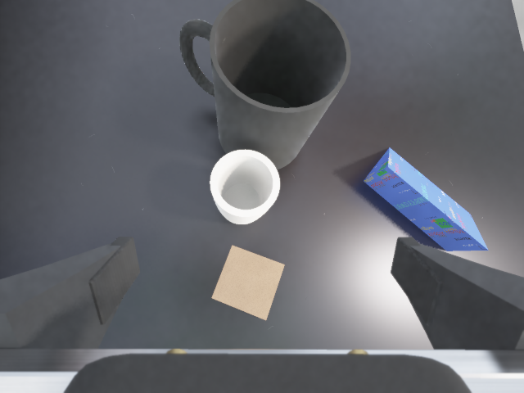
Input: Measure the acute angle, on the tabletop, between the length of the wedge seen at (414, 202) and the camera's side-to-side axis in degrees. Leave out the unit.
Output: 41
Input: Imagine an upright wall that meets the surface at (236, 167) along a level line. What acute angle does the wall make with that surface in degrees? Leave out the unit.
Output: 1
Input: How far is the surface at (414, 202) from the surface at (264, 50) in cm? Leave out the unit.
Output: 18.6
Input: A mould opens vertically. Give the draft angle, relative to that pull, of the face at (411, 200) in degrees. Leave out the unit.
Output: 0
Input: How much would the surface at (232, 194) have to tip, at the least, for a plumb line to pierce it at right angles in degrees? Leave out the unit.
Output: 0
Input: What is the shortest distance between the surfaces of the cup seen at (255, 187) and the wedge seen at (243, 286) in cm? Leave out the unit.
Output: 2.0
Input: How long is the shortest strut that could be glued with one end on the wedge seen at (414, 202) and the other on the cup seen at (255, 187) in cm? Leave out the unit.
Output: 10.1
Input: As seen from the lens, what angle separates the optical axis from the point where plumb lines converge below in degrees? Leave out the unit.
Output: 14
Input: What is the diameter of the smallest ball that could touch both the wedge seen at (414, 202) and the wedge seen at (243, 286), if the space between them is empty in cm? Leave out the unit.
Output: 11.8
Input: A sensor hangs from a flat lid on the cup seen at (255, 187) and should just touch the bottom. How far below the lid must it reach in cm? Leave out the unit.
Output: 6.6
